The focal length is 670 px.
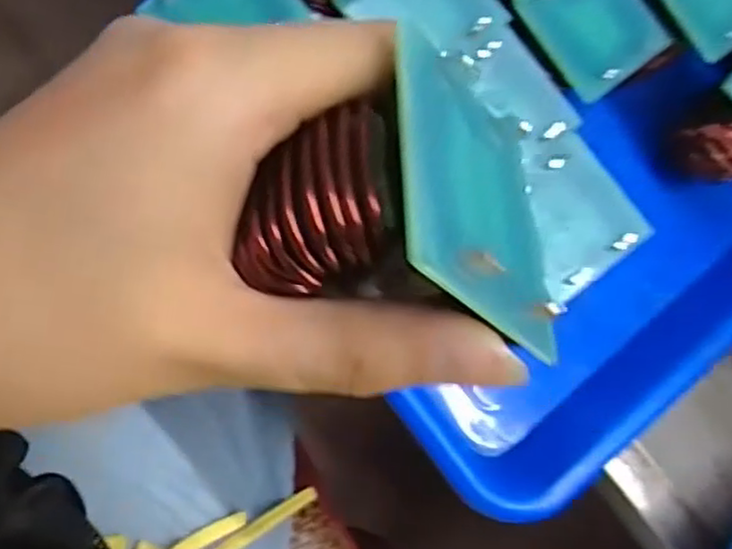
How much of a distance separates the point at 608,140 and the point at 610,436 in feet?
0.45

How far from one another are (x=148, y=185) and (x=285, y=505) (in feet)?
1.43

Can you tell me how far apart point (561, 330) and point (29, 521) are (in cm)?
25.6

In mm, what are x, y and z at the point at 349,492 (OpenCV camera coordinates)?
(-32, 295, 922)

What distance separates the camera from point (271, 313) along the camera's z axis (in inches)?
4.30

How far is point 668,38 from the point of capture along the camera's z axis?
0.29m

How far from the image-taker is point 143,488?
15.35 inches

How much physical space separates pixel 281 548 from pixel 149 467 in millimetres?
130

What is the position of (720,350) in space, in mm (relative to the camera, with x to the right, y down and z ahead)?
(137, 31, 308)

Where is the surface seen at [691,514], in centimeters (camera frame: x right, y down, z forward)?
(13.3, 10.3, 32.3)

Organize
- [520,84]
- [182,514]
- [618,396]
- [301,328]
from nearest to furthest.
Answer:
[301,328], [520,84], [618,396], [182,514]

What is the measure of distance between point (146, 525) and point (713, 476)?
0.950ft

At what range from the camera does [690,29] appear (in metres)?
0.29

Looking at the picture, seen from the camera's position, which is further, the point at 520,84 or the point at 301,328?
the point at 520,84

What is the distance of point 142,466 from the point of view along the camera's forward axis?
394mm

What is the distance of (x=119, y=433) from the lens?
392mm

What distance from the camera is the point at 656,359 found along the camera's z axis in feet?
1.00

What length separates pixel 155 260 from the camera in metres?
0.10

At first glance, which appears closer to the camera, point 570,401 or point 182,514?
point 570,401

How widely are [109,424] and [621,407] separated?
275 millimetres

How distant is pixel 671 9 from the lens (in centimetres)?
29.4

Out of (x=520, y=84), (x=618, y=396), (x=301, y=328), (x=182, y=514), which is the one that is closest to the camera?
(x=301, y=328)
